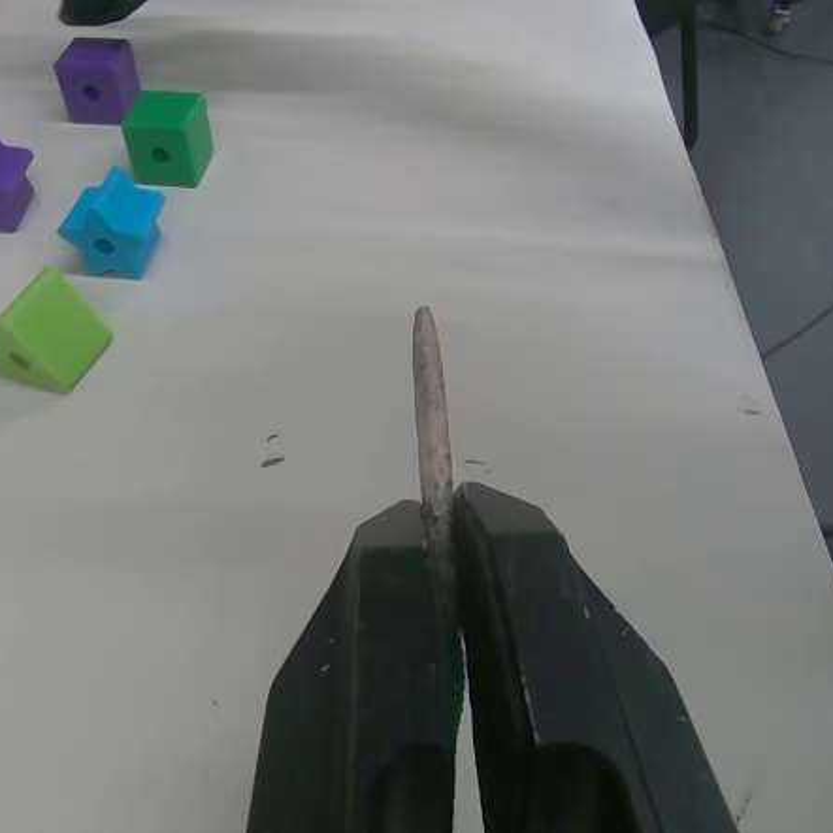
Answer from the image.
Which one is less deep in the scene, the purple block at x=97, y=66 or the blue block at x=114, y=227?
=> The blue block.
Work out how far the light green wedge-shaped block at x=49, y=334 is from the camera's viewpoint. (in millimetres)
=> 244 mm.
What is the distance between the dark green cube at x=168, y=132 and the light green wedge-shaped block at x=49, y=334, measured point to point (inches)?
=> 4.5 in.
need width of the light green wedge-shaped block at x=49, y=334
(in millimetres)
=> 30 mm.
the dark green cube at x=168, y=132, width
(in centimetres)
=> 3.6 cm.
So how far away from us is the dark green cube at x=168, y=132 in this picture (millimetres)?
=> 306 mm.
